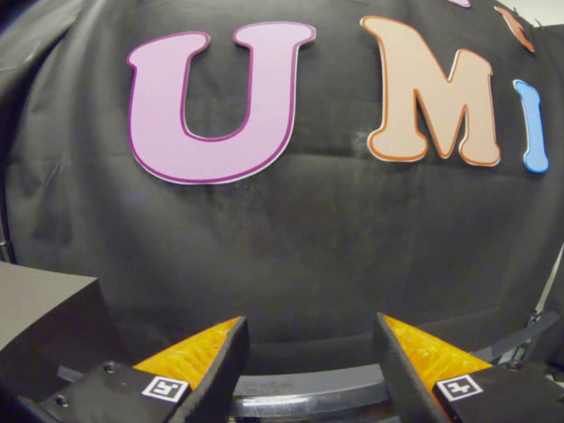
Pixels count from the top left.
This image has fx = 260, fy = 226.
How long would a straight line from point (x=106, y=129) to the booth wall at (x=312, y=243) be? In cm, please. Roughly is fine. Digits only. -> 31
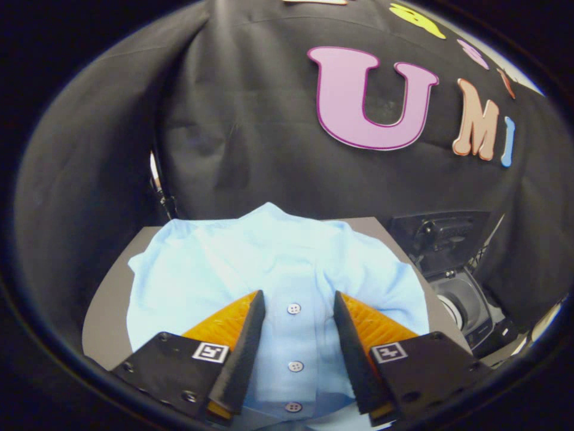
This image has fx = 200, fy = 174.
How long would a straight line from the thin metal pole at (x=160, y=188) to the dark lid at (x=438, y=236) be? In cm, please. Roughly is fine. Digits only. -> 60
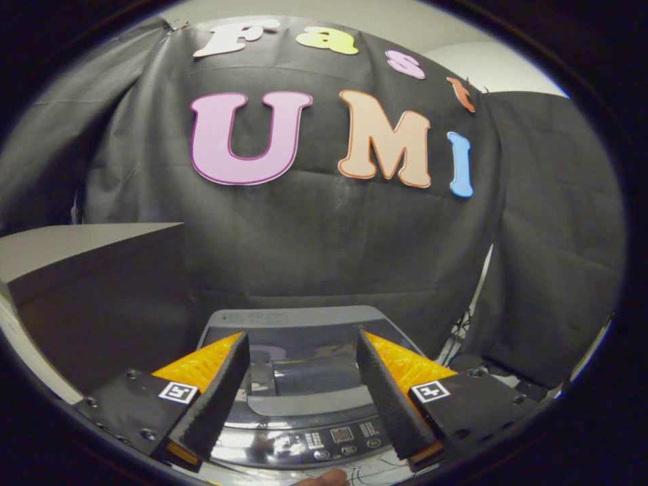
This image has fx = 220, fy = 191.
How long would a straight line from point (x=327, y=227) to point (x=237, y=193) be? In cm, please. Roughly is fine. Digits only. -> 21
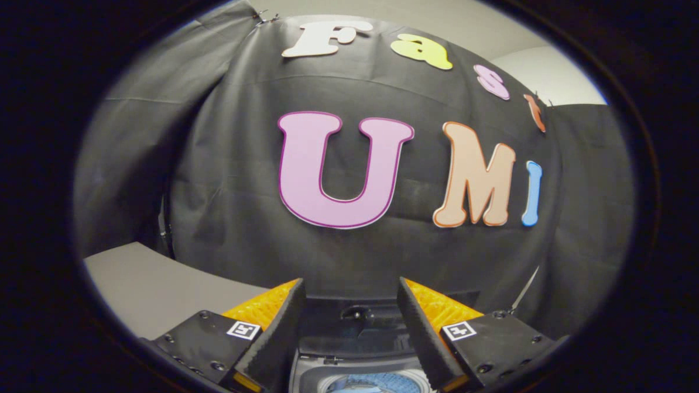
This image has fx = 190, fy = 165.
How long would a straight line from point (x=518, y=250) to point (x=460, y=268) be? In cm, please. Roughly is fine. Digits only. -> 30
